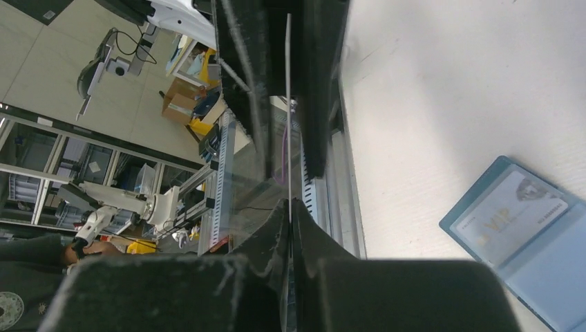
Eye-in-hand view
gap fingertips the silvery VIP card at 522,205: 0.272 metres
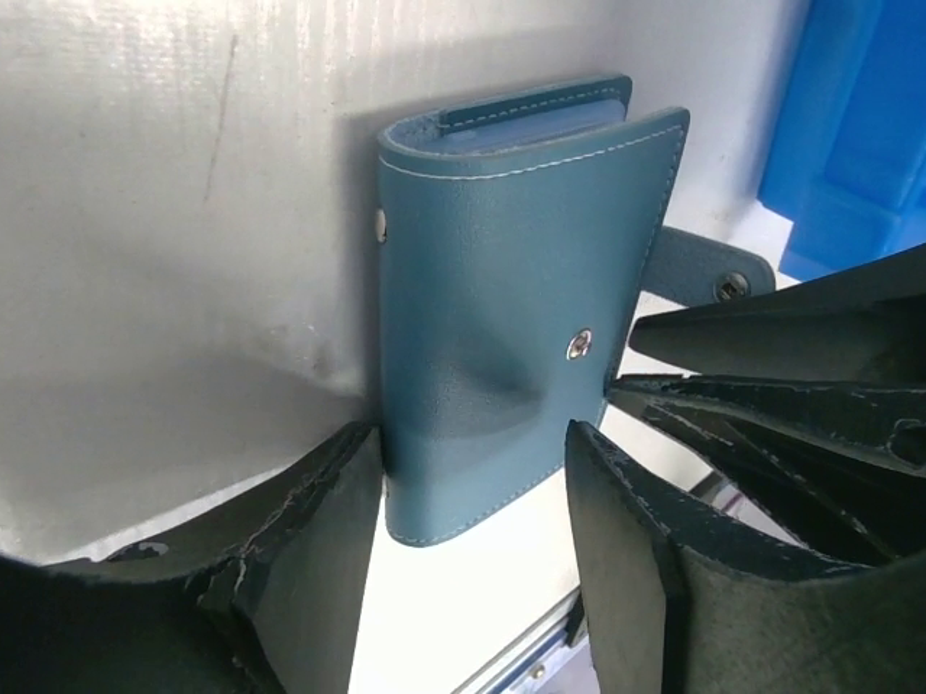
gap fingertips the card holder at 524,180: 0.063 metres
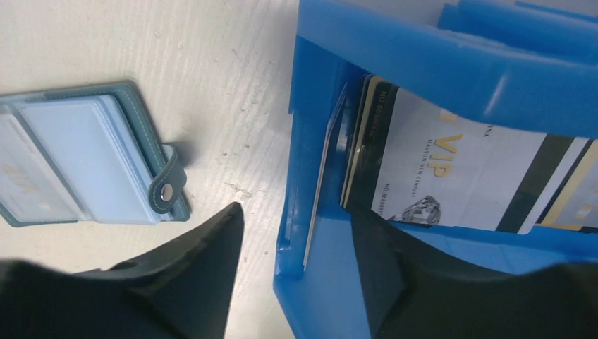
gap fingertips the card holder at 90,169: 0.146 metres
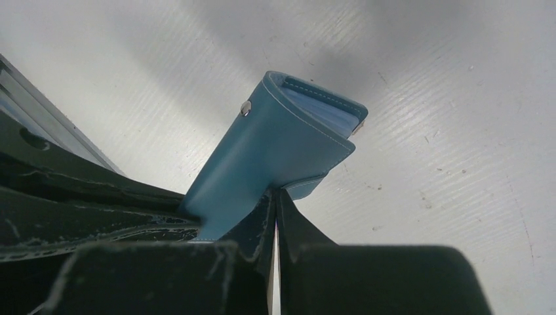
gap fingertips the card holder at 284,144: 0.036 metres
